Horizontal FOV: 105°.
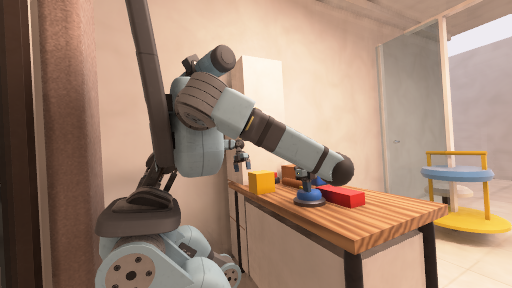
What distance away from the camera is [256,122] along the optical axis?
484 millimetres

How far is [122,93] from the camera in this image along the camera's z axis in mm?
1557

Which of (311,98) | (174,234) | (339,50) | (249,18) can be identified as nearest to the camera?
(174,234)

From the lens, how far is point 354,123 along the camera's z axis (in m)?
2.712

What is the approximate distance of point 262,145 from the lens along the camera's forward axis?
503 mm

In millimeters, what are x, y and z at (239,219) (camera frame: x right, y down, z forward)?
(-139, 636, 1663)

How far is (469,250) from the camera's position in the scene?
1.796 m

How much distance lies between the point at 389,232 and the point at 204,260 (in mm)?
630

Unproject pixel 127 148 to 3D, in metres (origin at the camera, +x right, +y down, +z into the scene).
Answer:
(-1.015, 0.036, 1.560)

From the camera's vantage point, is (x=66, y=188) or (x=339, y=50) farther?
(x=339, y=50)

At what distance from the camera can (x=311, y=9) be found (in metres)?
2.438

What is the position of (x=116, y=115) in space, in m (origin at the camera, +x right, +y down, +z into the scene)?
(-1.085, -0.222, 1.535)

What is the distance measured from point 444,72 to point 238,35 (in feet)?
7.469

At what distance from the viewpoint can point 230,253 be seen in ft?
6.218

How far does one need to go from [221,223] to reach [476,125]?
621.7 centimetres

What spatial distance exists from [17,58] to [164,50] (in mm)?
1131

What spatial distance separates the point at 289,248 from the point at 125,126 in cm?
148.3

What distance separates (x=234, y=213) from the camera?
1.774 metres

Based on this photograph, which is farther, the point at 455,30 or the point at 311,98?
the point at 455,30

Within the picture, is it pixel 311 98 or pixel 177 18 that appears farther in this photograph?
pixel 311 98

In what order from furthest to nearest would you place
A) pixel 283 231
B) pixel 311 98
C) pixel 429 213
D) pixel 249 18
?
pixel 311 98 > pixel 249 18 > pixel 283 231 > pixel 429 213

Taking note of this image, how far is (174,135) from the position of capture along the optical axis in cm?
61.8

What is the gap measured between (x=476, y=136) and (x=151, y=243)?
6.798 meters
